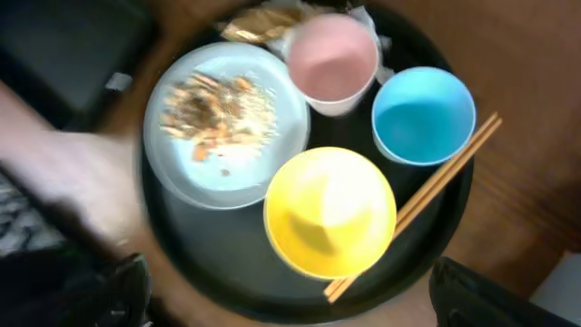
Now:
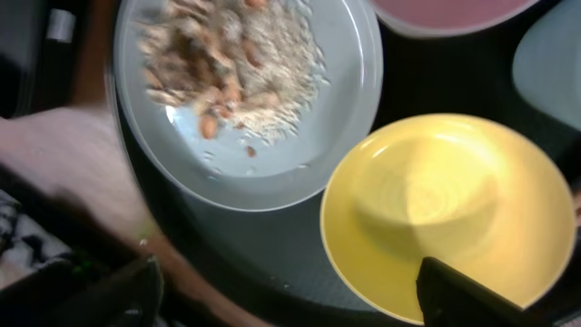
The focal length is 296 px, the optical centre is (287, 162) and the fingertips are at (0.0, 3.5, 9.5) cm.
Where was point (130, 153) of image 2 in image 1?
[142, 165]
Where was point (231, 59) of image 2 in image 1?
[224, 113]
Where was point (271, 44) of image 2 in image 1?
[249, 109]
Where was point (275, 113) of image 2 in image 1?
[245, 149]
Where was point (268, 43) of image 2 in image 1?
[247, 108]
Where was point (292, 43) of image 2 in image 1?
[261, 110]
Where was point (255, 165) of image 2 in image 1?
[227, 182]
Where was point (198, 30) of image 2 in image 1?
[206, 95]
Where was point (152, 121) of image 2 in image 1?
[162, 146]
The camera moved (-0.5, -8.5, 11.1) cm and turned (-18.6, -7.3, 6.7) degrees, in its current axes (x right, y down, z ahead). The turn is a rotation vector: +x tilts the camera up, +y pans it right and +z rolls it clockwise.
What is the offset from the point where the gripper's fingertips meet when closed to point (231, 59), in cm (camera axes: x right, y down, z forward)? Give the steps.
Match in image 1: (224, 113)
Lens distortion: small
With the camera's turn undone = (224, 113) rotated by (18.6, 7.3, -6.7) degrees = (246, 14)
Shift in y = 14 - 59 = -45 px
Pixels from centre = 14 - 162 = -148 px
Depth = (focal length × move down - pixels from centre × move ahead) / shift = (296 × (-8.5) - (-148) × 11.1) / (-45) = (-2516 - (-1642.8)) / (-45) = -873.2 / (-45) = 19.4 cm
Right of the camera = (x - centre x) × depth / focal length = (231 - 287) × 19.4 / 296 = -3.7 cm
Down from the camera = (y - centre y) × depth / focal length = (59 - 162) × 19.4 / 296 = -6.8 cm
From the fingertips = (right, down, depth) - fingertips = (-3.7, -6.8, 19.4) - (0.0, 3.5, 9.5) = (-3.7, -10.3, 9.9) cm
Between the fingers? no
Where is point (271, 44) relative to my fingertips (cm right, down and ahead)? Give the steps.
Match in image 1: (249, 109)
Lens distortion: small
With the camera's turn undone = (249, 109) rotated by (18.6, 7.3, -6.7) degrees = (272, 4)
Shift in y = 4 - 44 = -40 px
Pixels from centre = 4 - 162 = -158 px
Depth = (focal length × move down - pixels from centre × move ahead) / shift = (296 × (-8.5) - (-158) × 11.1) / (-40) = (-2516 - (-1753.8)) / (-40) = -762.2 / (-40) = 19.1 cm
Right of the camera = (x - centre x) × depth / focal length = (271 - 287) × 19.1 / 296 = -1.0 cm
Down from the camera = (y - centre y) × depth / focal length = (44 - 162) × 19.1 / 296 = -7.6 cm
From the fingertips = (right, down, depth) - fingertips = (-1.0, -7.6, 19.1) - (0.0, 3.5, 9.5) = (-1.0, -11.1, 9.6) cm
Between the fingers? no
